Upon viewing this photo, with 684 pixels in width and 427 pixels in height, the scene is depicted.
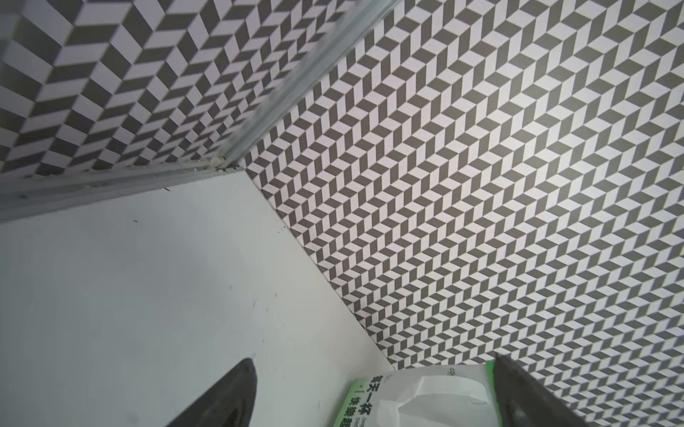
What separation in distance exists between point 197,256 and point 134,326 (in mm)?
110

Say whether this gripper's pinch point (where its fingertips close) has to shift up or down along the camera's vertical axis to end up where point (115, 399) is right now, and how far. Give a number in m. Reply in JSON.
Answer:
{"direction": "down", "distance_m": 0.091}

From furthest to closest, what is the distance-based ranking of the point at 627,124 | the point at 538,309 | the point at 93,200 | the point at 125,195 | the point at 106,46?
the point at 538,309 → the point at 627,124 → the point at 125,195 → the point at 93,200 → the point at 106,46

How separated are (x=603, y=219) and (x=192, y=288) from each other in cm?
67.5

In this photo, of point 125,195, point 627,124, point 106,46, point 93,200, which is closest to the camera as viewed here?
point 106,46

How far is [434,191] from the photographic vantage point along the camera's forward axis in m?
0.47

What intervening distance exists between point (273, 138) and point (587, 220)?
0.61 meters

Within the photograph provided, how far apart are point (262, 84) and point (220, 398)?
42.6 centimetres

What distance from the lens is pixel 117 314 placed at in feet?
0.80

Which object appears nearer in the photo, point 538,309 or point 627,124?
point 627,124

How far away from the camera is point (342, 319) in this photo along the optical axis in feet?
1.90

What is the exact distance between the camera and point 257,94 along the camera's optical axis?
1.307 ft

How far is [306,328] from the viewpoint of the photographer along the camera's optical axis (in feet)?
1.48

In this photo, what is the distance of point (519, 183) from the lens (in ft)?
1.45

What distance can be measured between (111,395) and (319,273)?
39.8 centimetres

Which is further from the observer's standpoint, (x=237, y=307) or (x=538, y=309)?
(x=538, y=309)

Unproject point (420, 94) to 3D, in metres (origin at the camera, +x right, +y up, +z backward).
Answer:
(0.102, 0.224, -0.421)

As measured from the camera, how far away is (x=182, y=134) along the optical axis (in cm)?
35.5

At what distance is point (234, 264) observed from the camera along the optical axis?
389 mm

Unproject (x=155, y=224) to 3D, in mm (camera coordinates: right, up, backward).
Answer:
(-277, 6, -319)

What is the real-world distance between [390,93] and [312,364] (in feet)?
1.54

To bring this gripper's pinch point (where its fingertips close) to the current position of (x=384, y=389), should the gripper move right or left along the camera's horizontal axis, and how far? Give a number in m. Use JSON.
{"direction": "right", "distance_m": 0.033}

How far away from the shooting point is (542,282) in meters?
0.49

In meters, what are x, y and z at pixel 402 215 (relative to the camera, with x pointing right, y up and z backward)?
(0.083, 0.028, -0.504)

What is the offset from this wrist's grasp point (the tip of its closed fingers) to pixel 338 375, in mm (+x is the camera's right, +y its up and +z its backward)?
(-48, -212, -367)

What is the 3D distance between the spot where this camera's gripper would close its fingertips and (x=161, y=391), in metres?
0.27

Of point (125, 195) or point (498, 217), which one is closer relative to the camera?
point (125, 195)
